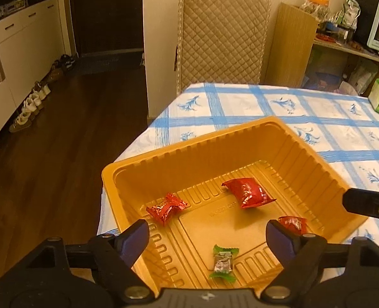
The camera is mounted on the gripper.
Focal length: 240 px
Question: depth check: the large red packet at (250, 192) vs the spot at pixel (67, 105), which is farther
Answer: spot at pixel (67, 105)

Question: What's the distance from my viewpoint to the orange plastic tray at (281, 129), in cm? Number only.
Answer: 34.5

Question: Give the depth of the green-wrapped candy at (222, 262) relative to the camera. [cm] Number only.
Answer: 24.6

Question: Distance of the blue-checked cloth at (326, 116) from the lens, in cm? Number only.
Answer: 49.7

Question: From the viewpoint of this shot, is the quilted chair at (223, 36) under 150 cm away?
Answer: yep

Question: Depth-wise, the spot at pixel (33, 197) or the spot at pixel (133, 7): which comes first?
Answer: spot at pixel (33, 197)

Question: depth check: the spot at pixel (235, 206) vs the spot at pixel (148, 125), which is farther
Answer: spot at pixel (148, 125)

